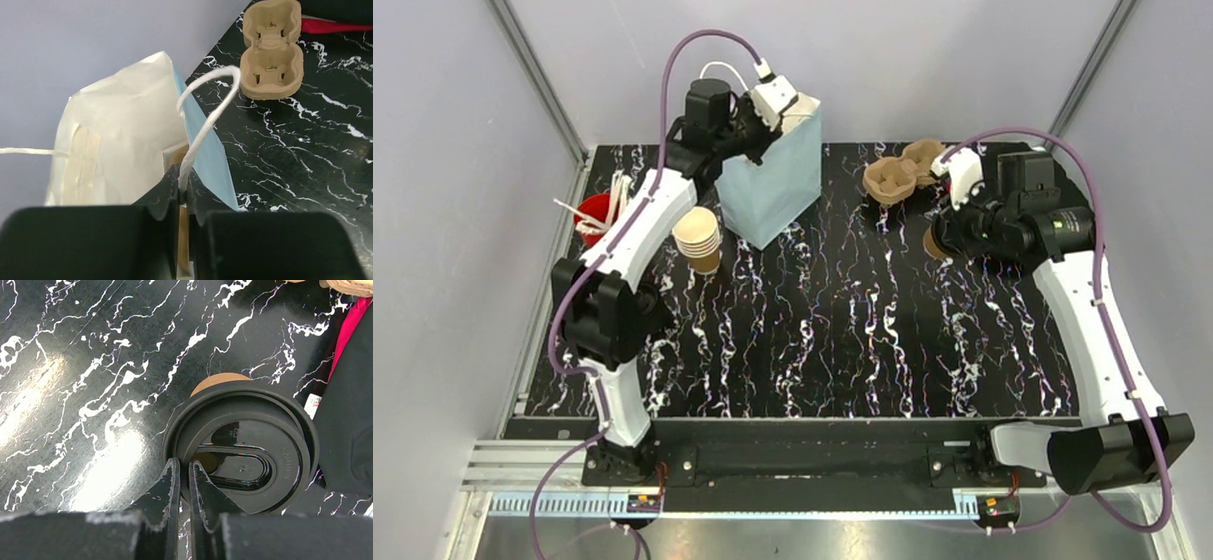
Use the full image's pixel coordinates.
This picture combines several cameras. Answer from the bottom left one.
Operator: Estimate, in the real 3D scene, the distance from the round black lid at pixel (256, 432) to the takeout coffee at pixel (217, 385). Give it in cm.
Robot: The segment joining the round black lid at pixel (256, 432) and the takeout coffee at pixel (217, 385) has a length of 3.1 centimeters.
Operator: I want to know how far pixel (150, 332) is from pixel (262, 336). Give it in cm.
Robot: The estimated distance from pixel (262, 336) to pixel (150, 332) is 16.5 centimeters.
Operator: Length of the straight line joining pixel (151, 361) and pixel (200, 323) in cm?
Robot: A straight line from pixel (151, 361) to pixel (200, 323) would be 8.9 centimeters long.
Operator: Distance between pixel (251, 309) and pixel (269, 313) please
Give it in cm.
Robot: The vector from pixel (251, 309) to pixel (269, 313) has a length of 2.9 centimeters.
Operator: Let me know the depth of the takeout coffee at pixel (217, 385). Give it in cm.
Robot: The depth of the takeout coffee at pixel (217, 385) is 14.4 centimeters.
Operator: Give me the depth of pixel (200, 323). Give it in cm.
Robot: Pixel (200, 323) sits 40.3 centimeters from the camera.
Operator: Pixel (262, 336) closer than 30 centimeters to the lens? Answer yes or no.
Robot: no
